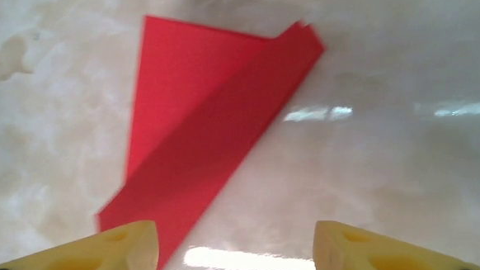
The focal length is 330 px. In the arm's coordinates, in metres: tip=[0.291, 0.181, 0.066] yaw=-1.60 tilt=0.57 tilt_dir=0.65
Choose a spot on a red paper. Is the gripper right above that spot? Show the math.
Red paper: pixel (213, 85)
Spot straight below the gripper: (283, 188)
Error right in the image ≈ -0.024 m
Error up in the image ≈ 0.046 m
Image right, in the arm's axes = (cos(yaw), sin(yaw)) = (cos(-1.60), sin(-1.60)) = (-0.029, -1.000)
Image up, in the arm's axes = (-sin(yaw), cos(yaw)) = (1.000, -0.029)
Move = error right × image right + error up × image up = -0.024 × (-0.029, -1.000) + 0.046 × (1.000, -0.029) = (0.047, 0.023) m
New position = tip + move = (0.291, 0.181) + (0.047, 0.023) = (0.338, 0.204) m
Distance to move = √(0.047² + 0.023²) = 0.052 m
Lined up (within 0.02 m)? 0.052 ≥ 0.02, so no
